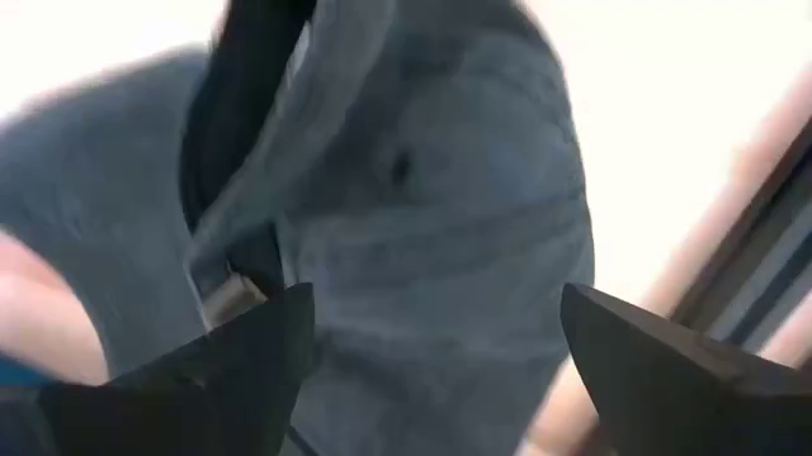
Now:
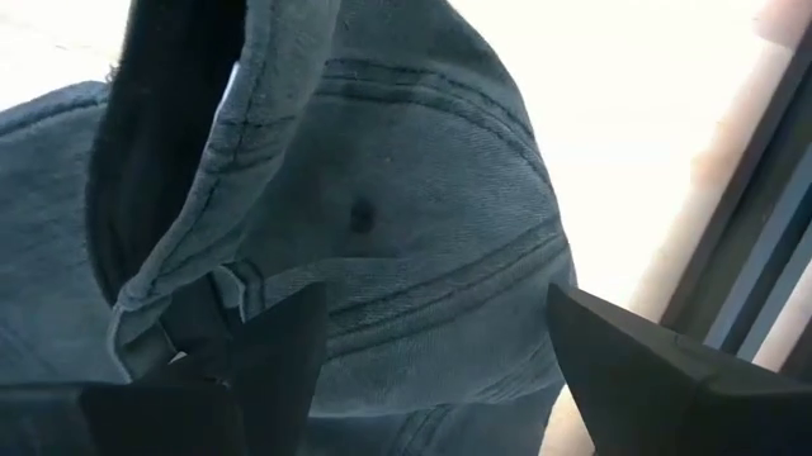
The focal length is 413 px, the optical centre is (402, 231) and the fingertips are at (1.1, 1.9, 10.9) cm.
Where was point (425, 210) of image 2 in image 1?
[458, 169]
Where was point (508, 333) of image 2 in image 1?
[519, 289]
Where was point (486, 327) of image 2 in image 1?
[498, 282]
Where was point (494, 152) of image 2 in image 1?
[529, 118]
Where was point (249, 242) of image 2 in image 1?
[307, 192]
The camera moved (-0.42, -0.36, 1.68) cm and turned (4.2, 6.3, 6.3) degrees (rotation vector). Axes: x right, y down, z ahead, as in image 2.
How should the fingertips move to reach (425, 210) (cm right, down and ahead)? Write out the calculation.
In image 1: (458, 169)
Lens distortion: small
With the camera's turn undone = (458, 169) rotated by (-4.2, -6.3, -6.3) degrees = (407, 197)
Disparity in x = 407 - 425 = -18 px
Pixels from centre = 407 - 402 = 5 px
Depth = (focal length * move right - pixels from centre * move ahead) / disparity = (413 * (-0.42) - 5 * 1.68) / (-18) = (-173.46 - 8.4) / (-18) = -181.86 / (-18) = 10.1 cm
Right of the camera = (x - centre x) * depth / focal length = (425 - 402) * 10.1 / 413 = 0.6 cm
Down from the camera = (y - centre y) * depth / focal length = (210 - 231) * 10.1 / 413 = -0.5 cm
From the fingertips = (right, down, depth) - fingertips = (0.6, -0.5, 10.1) - (1.1, 1.9, 10.9) = (-0.5, -2.4, -0.8) cm
If I closed now, would that point be between the fingertips? no
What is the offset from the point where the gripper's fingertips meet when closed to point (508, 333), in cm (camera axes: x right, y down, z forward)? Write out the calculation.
In image 1: (519, 289)
Lens distortion: small
With the camera's turn undone = (519, 289) rotated by (-4.2, -6.3, -6.3) degrees = (480, 308)
Disparity in x = 480 - 508 = -28 px
Pixels from centre = 480 - 402 = 78 px
Depth = (focal length * move right - pixels from centre * move ahead) / disparity = (413 * (-0.42) - 78 * 1.68) / (-28) = (-173.46 - 131.04) / (-28) = -304.5 / (-28) = 10.9 cm
Right of the camera = (x - centre x) * depth / focal length = (508 - 402) * 10.9 / 413 = 2.8 cm
Down from the camera = (y - centre y) * depth / focal length = (333 - 231) * 10.9 / 413 = 2.7 cm
From the fingertips = (right, down, depth) - fingertips = (2.8, 2.7, 10.9) - (1.1, 1.9, 10.9) = (1.7, 0.8, 0.0) cm
If I closed now, would that point be between the fingertips? yes
